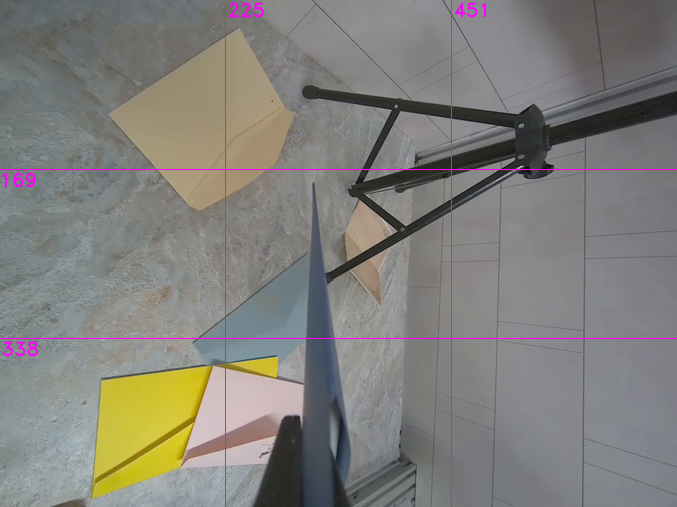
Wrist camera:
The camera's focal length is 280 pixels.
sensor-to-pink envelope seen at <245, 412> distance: 36cm
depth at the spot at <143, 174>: 29cm
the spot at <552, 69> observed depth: 50cm
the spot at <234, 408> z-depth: 35cm
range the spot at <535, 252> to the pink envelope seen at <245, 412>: 61cm
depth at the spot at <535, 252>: 61cm
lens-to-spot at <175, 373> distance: 30cm
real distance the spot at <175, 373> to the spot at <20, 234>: 19cm
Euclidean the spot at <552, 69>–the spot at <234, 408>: 68cm
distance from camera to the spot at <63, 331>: 23cm
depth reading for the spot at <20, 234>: 21cm
